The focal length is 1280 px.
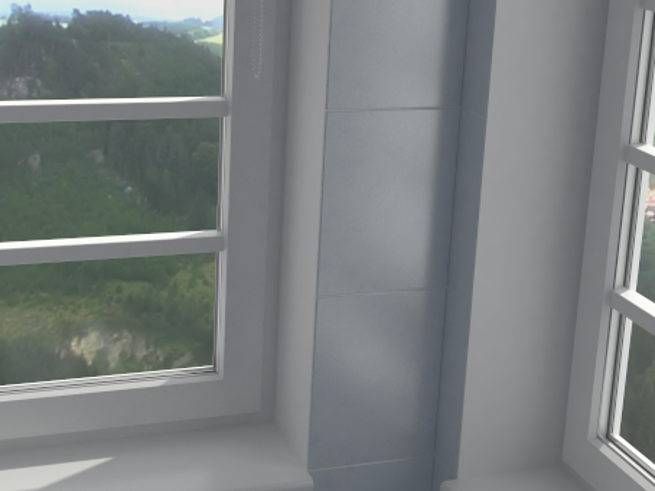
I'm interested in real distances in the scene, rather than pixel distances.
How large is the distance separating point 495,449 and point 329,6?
0.86 meters

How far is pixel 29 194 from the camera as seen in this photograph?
2.23 m

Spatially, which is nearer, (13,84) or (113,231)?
(13,84)

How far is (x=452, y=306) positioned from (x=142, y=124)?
0.64 metres

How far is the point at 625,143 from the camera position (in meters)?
2.11

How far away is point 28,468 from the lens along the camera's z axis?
2.30 meters

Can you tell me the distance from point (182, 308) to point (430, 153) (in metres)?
0.55

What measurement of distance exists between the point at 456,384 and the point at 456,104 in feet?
1.65

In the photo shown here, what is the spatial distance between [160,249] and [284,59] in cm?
41

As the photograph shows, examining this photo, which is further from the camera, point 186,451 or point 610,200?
point 186,451

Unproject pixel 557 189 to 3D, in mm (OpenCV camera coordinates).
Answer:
(401, -97, 2228)

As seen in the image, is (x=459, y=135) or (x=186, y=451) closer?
(x=459, y=135)

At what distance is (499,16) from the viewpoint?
2.09m

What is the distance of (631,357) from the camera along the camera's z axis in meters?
2.16

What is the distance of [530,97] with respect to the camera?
2.15 meters

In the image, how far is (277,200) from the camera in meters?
2.39

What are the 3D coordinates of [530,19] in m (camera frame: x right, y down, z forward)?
(0.34, -0.38, 2.11)

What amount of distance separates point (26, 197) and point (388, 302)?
66cm

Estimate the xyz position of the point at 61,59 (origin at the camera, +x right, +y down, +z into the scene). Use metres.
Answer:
(-0.45, -0.32, 2.17)

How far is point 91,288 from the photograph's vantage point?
2.32m

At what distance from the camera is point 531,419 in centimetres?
236
